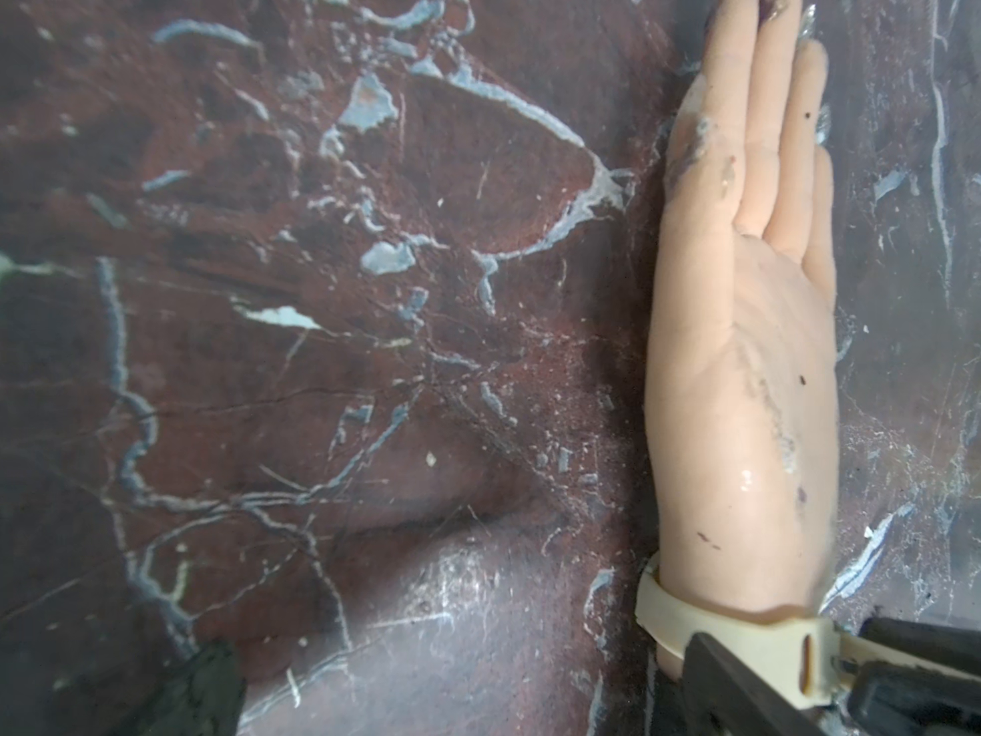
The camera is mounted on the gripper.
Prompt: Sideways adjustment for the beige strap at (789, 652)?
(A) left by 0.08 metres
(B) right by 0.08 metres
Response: B

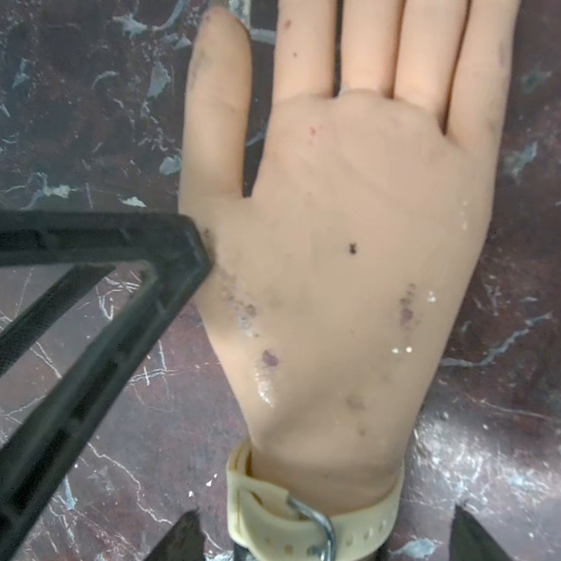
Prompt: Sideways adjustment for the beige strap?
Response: Left by 0.01 metres.

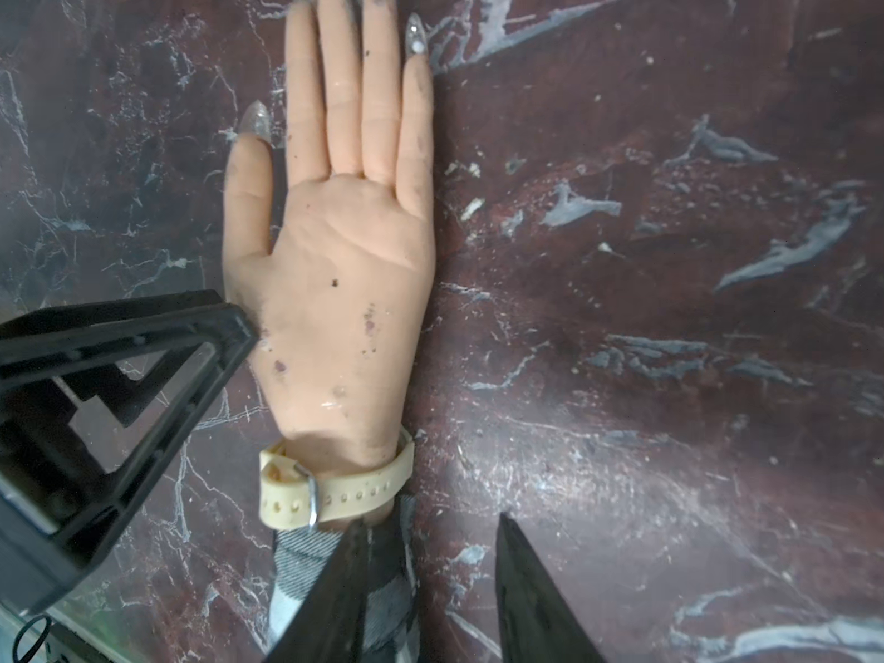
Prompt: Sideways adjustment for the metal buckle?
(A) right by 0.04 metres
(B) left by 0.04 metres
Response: B

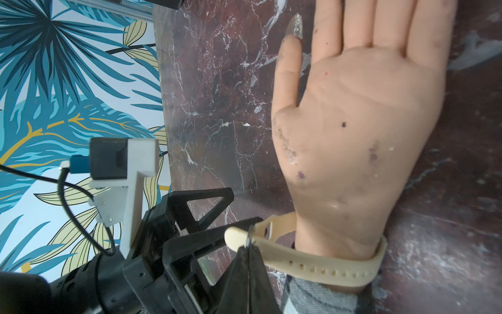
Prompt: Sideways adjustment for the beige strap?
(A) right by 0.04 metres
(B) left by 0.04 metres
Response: A

